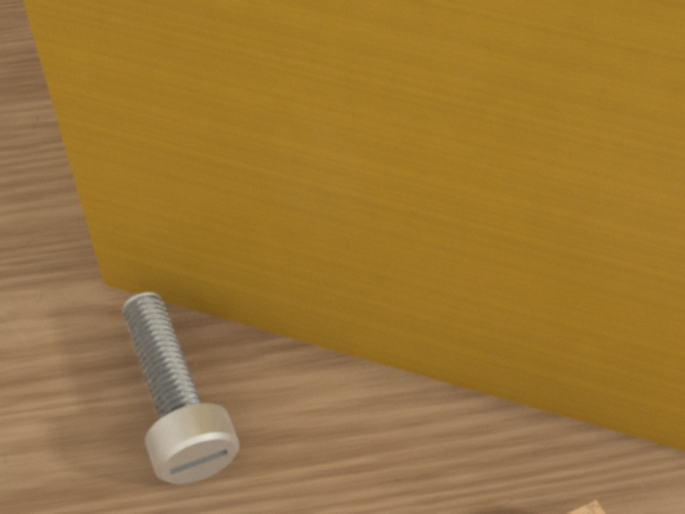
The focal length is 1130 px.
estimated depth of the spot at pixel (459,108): 31.2 centimetres.
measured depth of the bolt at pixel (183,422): 38.1 centimetres.
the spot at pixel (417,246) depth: 36.6 centimetres.
